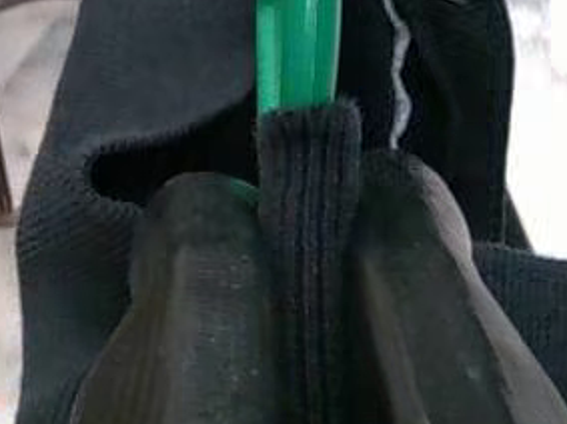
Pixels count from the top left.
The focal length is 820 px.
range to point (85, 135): 11.3cm
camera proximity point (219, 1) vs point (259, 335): point (259, 335)
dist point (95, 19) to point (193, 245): 6.3cm
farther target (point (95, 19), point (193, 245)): point (95, 19)
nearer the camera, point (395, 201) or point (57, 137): point (395, 201)
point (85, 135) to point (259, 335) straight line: 5.8cm
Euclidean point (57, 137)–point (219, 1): 3.1cm
